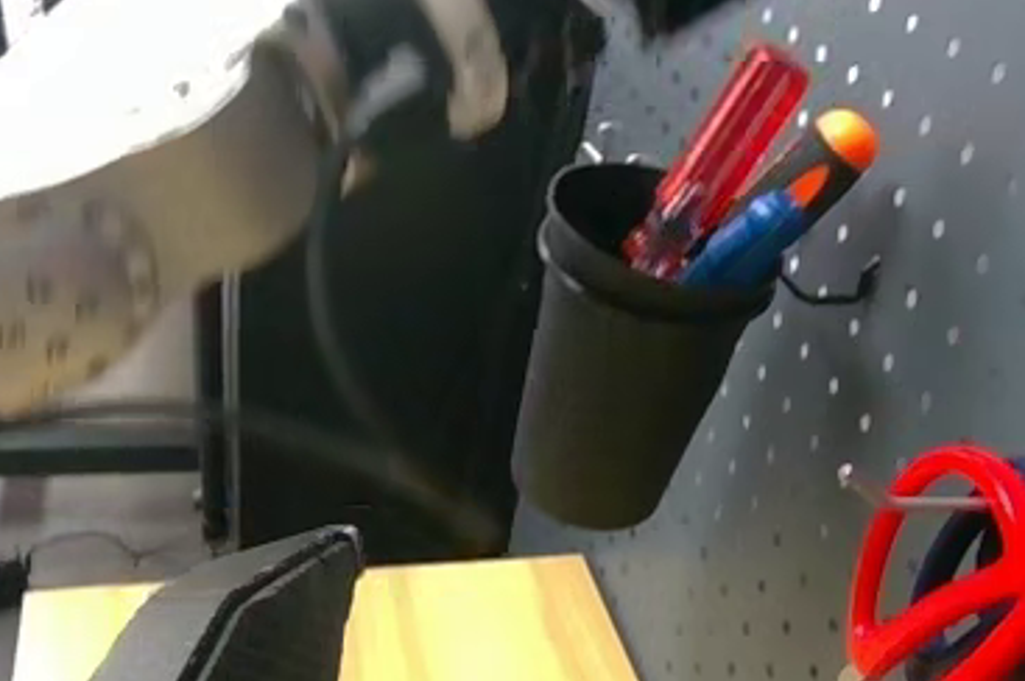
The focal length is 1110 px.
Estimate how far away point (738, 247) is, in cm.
33.0
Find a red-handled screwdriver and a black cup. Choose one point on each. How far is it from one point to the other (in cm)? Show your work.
Red-handled screwdriver: pixel (716, 149), depth ~ 33.5 cm
Black cup: pixel (627, 350), depth ~ 34.4 cm
Offset in the image plane ~ 6.6 cm
Depth offset = 34.4 - 33.5 = 0.9 cm
Distance = sqrt(offset in the image plane**2 + depth offset**2) = sqrt(6.6**2 + 0.9**2) = 6.7 cm
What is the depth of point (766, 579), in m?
0.440
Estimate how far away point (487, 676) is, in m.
0.542
